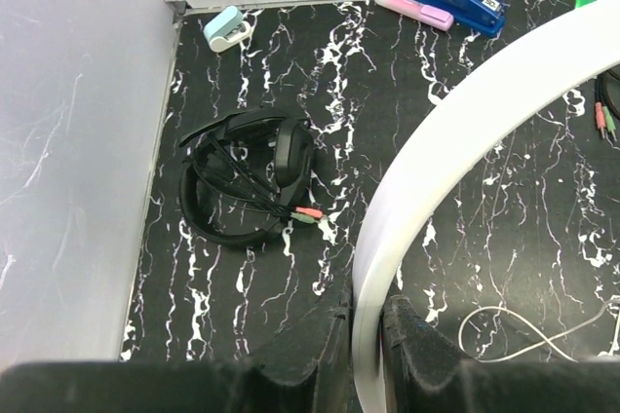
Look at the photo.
Question: Which way would a fan aimed from the black headphones at (263, 129) at the white headphones at (453, 138) push the air, right or left as seen by the camera?
Answer: right

Question: Suppose the image were accidentally flipped horizontally. Would the white headphones at (453, 138) then show up to the right or left of the black headphones at (263, 129)?
Answer: left

Question: If a depth image from this camera shows near things brighter, would the white headphones at (453, 138) appear brighter than the black headphones at (263, 129)?
Answer: yes

